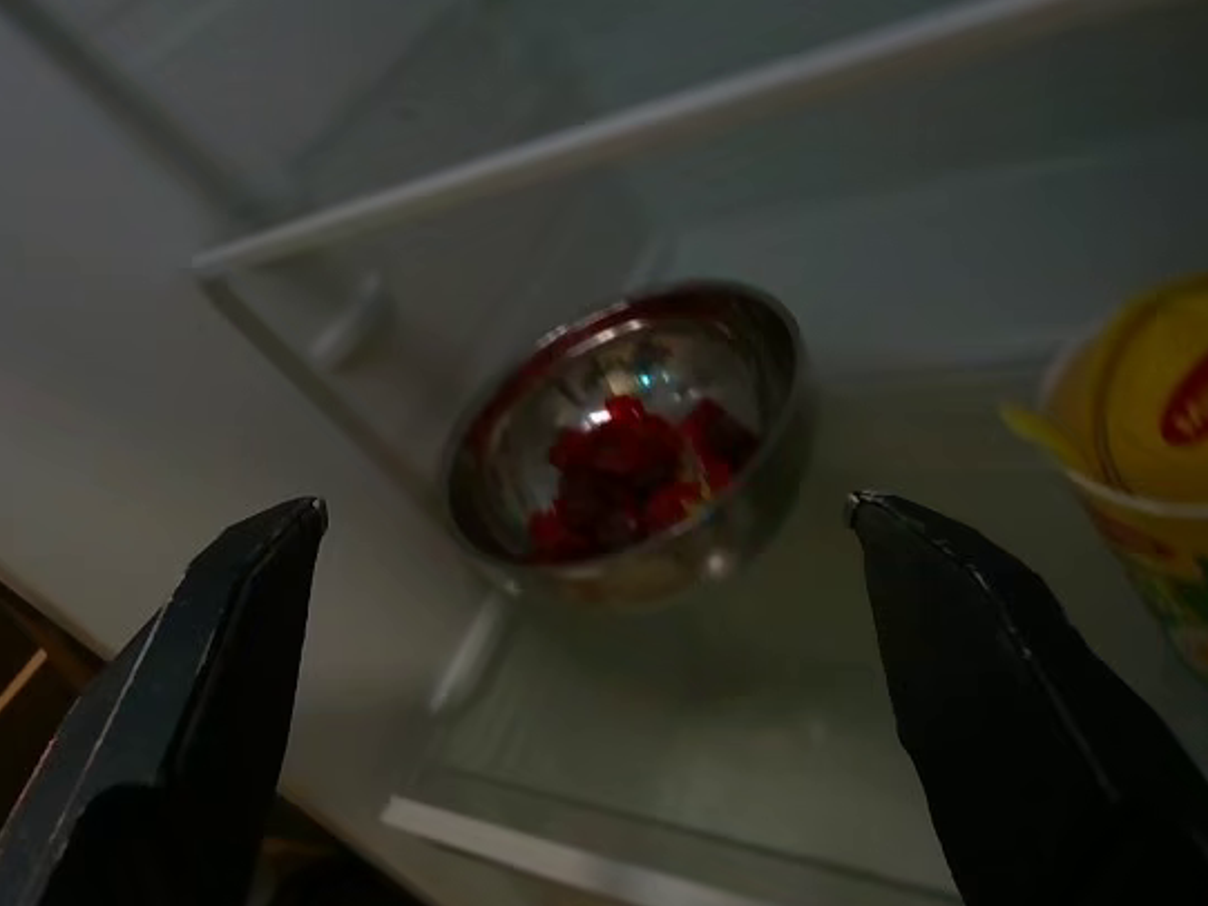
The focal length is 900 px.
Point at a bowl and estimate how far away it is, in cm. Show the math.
Position in the image: (688, 342)
Opposite edges: (454, 526), (809, 386)
Apparent span = sqrt((809 - 454)^2 + (526 - 386)^2) = 382 px
Physical span: about 15.6 cm
Distance from the camera = focal length * physical span / apparent span = 900 * 15.6 / 382 = 36.8 cm
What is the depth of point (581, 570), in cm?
31.7
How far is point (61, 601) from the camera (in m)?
0.300
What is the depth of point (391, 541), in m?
0.397
